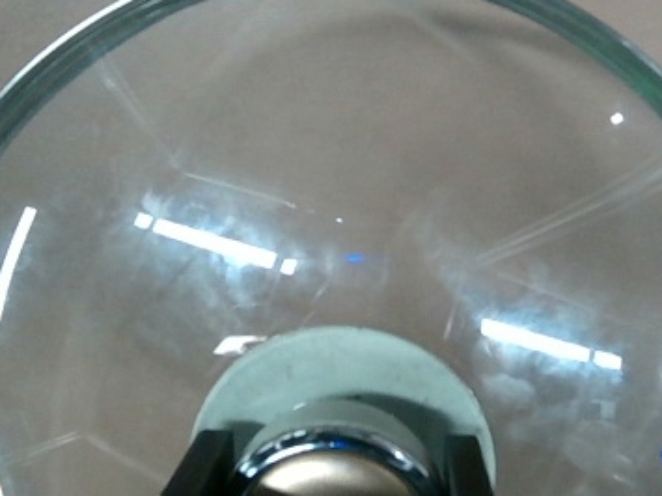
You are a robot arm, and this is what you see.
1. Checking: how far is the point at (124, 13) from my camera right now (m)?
~0.19 metres
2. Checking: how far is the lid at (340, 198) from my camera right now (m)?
~0.25 metres
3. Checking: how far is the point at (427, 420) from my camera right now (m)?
~0.16 metres
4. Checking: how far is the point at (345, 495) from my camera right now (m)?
~0.14 metres
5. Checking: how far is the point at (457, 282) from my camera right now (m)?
~0.25 metres
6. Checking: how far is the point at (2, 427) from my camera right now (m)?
~0.26 metres
